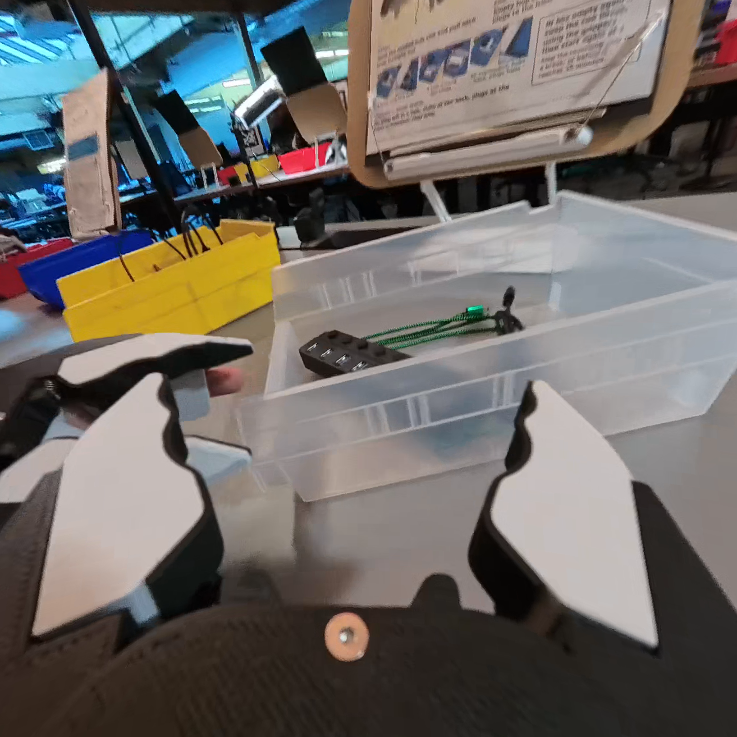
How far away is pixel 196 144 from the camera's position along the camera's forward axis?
251.5cm

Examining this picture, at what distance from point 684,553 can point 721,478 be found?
19.2 cm

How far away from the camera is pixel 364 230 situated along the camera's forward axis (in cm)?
79.2

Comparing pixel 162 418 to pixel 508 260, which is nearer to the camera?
pixel 162 418

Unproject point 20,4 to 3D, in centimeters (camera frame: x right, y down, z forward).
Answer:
(-418.3, -432.7, 430.7)

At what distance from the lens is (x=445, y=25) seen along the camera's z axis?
40.6 centimetres

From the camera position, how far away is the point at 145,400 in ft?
0.327

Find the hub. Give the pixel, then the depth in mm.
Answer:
(352, 356), 327 mm

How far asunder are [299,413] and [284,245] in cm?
73.1

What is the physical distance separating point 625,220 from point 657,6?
7.89 inches

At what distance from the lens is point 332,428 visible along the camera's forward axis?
195 mm

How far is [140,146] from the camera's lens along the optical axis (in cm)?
145.2

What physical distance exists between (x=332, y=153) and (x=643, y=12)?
2215mm

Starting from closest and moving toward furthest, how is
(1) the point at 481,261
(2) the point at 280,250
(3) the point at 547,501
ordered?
(3) the point at 547,501 < (1) the point at 481,261 < (2) the point at 280,250

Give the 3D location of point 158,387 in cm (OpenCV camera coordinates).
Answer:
(-6.4, 0.6, 10.6)

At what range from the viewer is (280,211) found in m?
2.490

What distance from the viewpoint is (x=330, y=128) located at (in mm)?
2017

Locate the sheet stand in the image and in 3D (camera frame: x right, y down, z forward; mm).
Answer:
(525,47), at (146, -304, 371)

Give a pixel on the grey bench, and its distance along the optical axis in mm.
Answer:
(689, 492), 203 mm

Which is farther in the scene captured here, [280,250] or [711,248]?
[280,250]

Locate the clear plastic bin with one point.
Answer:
(467, 414)
